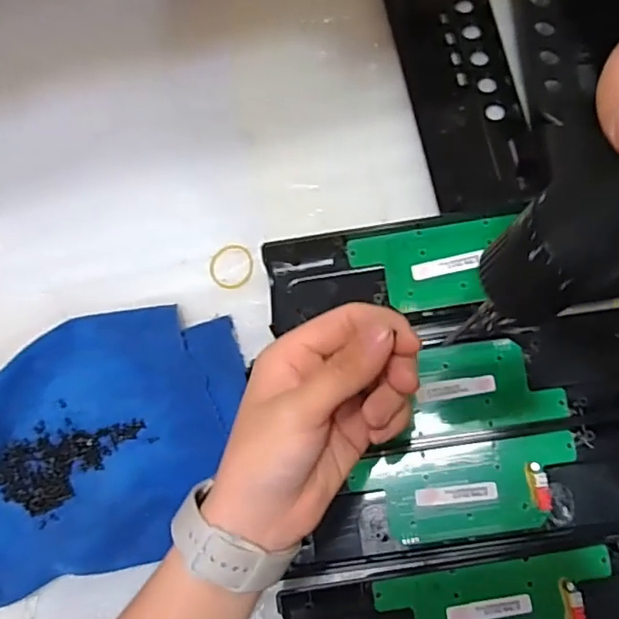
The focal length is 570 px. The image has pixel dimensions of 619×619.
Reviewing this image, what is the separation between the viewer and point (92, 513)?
36.5 cm

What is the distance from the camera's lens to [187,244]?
415 millimetres

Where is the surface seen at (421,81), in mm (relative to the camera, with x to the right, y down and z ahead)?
(81, -153, 418)

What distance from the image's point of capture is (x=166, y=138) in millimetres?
451

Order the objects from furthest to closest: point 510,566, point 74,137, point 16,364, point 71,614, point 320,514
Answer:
point 74,137 > point 16,364 > point 71,614 > point 510,566 > point 320,514

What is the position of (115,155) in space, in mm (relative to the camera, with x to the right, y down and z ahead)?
(-133, -104, 454)

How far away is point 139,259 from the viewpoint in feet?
1.38

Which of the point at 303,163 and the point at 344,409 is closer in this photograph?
the point at 344,409

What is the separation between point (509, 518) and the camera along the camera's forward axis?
31.0 cm

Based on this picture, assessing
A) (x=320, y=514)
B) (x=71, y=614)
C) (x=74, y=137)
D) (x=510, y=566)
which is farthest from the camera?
(x=74, y=137)

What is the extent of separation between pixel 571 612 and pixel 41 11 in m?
0.56

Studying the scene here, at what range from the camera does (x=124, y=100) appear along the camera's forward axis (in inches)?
18.54

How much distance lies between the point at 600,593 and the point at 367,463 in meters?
0.16

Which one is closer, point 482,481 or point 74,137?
point 482,481

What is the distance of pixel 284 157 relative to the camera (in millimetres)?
426

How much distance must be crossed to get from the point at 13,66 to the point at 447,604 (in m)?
0.49

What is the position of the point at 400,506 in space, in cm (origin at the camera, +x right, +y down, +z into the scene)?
(5.6, 12.0, 32.5)

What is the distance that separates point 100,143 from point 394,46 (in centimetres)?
22.3

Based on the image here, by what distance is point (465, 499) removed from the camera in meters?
0.32

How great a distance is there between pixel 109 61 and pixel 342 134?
190mm

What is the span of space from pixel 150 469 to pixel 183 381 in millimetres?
60

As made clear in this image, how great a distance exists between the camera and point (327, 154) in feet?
1.39

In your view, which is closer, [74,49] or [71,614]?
[71,614]
